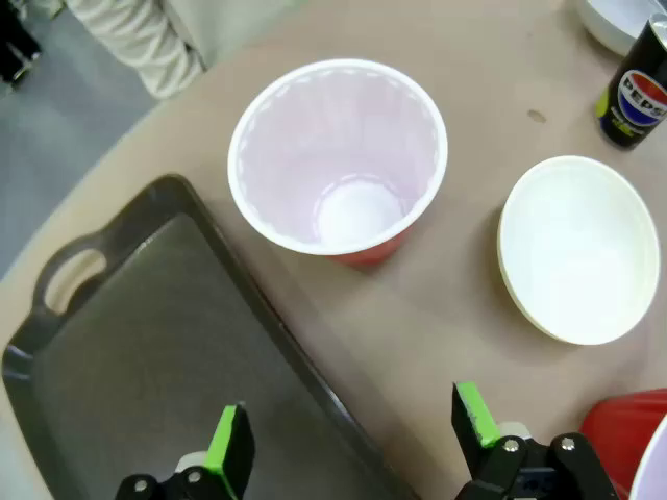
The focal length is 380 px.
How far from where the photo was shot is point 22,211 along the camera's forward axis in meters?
1.278

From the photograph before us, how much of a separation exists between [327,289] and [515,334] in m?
0.130

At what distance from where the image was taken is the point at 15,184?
131.3 centimetres

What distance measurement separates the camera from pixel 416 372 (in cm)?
22.9

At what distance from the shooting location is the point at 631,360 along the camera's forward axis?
0.709 ft

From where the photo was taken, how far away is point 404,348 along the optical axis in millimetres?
232

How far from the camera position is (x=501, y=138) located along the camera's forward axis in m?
0.255

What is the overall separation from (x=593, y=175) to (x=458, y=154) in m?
0.104

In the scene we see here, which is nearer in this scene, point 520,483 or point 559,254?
point 520,483

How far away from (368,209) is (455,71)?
14.4 cm

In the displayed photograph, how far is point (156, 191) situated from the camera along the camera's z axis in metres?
0.260

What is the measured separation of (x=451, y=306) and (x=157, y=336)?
203 millimetres

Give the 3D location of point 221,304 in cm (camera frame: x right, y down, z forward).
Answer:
(-7.1, 3.1, 24.8)

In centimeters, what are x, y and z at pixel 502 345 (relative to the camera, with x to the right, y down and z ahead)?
(11.7, 5.8, 22.8)

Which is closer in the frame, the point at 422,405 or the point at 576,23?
the point at 422,405

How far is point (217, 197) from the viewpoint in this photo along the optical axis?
0.861 ft

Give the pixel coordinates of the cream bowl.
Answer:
[578, 245]

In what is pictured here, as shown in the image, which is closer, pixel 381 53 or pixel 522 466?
pixel 522 466
